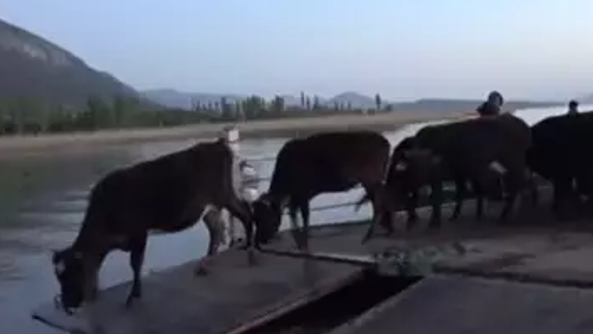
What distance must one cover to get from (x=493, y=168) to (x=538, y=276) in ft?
12.4

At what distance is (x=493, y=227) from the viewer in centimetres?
1028

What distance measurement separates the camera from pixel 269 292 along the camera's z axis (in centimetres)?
859

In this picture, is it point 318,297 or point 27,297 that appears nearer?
point 318,297

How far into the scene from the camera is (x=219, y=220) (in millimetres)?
10371

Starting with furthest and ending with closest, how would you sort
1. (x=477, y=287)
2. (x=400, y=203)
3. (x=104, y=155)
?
(x=104, y=155)
(x=400, y=203)
(x=477, y=287)

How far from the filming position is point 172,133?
58.7 m

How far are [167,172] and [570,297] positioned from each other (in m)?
3.99

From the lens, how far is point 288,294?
840cm

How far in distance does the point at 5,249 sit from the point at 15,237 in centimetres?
155

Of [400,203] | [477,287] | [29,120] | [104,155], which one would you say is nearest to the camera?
[477,287]

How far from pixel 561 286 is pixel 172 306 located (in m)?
3.41

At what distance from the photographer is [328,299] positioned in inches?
343

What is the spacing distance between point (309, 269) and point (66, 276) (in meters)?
2.10

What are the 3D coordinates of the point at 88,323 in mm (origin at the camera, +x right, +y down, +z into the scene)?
(-1711, 1287, 8772)

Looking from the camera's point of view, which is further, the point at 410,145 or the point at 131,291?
the point at 410,145

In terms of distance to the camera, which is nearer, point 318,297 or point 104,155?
point 318,297

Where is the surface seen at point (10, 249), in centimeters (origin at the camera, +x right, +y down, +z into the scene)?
(-414, 120, 1557)

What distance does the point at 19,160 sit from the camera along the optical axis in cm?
4222

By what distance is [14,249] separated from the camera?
15547mm

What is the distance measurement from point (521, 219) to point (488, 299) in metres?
4.04

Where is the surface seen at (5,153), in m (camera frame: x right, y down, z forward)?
(-12.37, -0.58, 45.64)

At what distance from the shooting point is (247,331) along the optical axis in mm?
8194
